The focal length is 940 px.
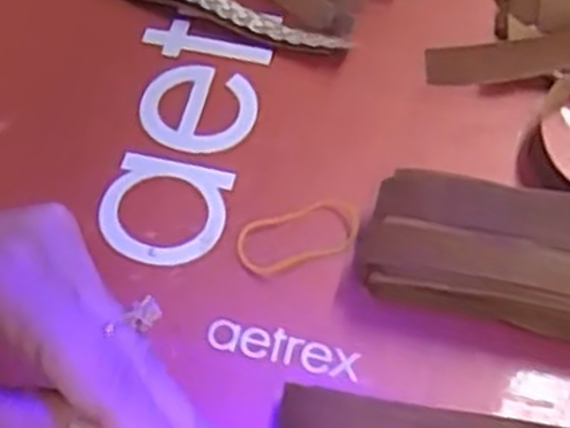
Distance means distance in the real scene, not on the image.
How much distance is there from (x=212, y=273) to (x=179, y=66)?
4.54 inches

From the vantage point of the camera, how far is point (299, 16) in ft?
1.56

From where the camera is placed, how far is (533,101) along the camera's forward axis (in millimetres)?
451

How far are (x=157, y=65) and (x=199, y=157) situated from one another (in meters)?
0.06

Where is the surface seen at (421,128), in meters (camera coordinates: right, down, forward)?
(0.063, -0.040, 0.444)

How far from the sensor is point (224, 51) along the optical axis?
464 mm

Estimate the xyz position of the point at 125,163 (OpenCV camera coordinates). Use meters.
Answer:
(-0.073, -0.023, 0.425)

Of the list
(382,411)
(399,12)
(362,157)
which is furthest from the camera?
(399,12)

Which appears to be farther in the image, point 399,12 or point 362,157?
point 399,12

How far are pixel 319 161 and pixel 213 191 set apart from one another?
0.166ft

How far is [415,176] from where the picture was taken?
1.309 ft

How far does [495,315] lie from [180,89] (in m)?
0.18

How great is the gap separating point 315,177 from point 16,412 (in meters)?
0.21

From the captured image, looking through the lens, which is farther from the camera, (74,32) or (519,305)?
(74,32)

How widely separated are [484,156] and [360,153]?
5.6 centimetres

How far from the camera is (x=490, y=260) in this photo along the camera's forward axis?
1.223 ft

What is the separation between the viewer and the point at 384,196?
0.40 meters

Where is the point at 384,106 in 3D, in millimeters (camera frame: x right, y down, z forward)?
(47, -51, 450)

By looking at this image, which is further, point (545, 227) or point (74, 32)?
point (74, 32)

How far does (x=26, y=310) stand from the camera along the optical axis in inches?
9.28

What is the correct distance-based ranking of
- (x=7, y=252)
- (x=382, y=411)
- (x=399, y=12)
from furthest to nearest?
(x=399, y=12), (x=382, y=411), (x=7, y=252)

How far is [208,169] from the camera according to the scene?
1.391ft

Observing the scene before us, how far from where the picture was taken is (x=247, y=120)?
44.1 cm
